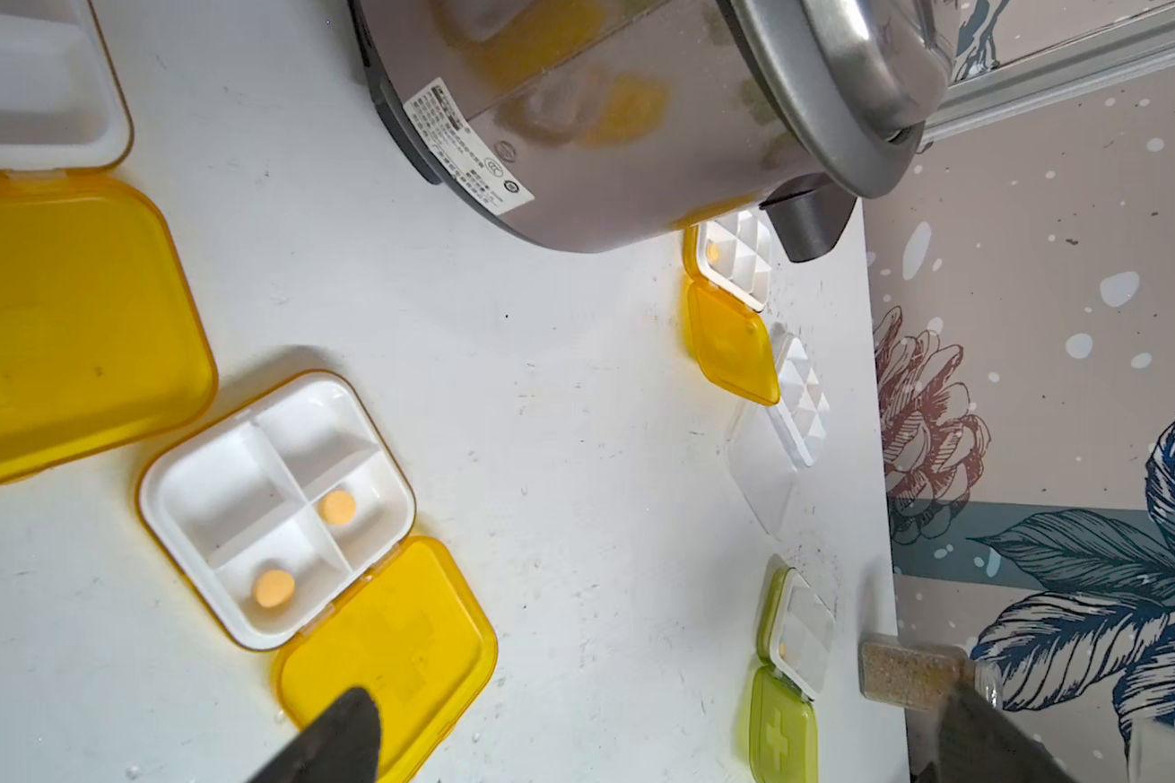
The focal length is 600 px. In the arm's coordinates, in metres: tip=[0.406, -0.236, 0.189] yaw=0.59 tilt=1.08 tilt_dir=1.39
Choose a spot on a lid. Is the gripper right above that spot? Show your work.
Lid: at (3, 341)
Going straight down, the gripper lands at: (254, 611)
Gap right in the image ~ -0.064 m
Gap up in the image ~ 0.069 m
Image right, in the arm's axes = (cos(yaw), sin(yaw)) = (cos(0.59), sin(0.59)) = (0.831, 0.556)
Image up, in the arm's axes = (-sin(yaw), cos(yaw)) = (-0.556, 0.831)
Move = gap right * image right + gap up * image up = -0.064 * (0.831, 0.556) + 0.069 * (-0.556, 0.831) = (-0.092, 0.022) m
New position = tip + move = (0.406, -0.236) + (-0.092, 0.022) = (0.314, -0.214) m
Length of the move = sqrt((-0.092)**2 + 0.022**2) = 0.095 m
Lined up (within 0.02 m)? 0.095 >= 0.02, so no
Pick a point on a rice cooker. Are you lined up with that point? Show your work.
Rice cooker: at (654, 27)
Going straight down, the gripper lands at: (254, 611)
Gap right in the image ~ 0.029 m
Gap up in the image ~ 0.147 m
Image right, in the arm's axes = (cos(yaw), sin(yaw)) = (cos(0.59), sin(0.59)) = (0.831, 0.556)
Image up, in the arm's axes = (-sin(yaw), cos(yaw)) = (-0.556, 0.831)
Move = gap right * image right + gap up * image up = 0.029 * (0.831, 0.556) + 0.147 * (-0.556, 0.831) = (-0.058, 0.138) m
New position = tip + move = (0.406, -0.236) + (-0.058, 0.138) = (0.348, -0.098) m
Length of the move = sqrt((-0.058)**2 + 0.138**2) = 0.150 m
Lined up (within 0.02 m)? 0.150 >= 0.02, so no
